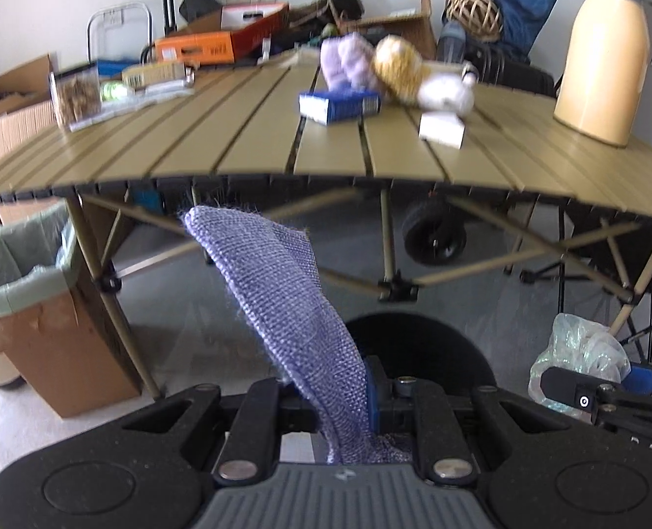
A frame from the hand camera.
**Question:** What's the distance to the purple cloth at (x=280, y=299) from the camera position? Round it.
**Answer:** 4 inches

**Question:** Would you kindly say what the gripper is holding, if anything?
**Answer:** The gripper is holding a piece of purple woven fabric.

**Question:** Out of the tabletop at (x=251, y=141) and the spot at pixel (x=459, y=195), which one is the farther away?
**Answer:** the tabletop at (x=251, y=141)

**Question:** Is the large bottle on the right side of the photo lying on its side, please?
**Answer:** No, the large bottle is standing upright.

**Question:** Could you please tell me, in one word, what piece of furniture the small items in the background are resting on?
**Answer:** Table

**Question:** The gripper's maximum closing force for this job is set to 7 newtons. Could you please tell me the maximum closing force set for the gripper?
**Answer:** 7 newtons

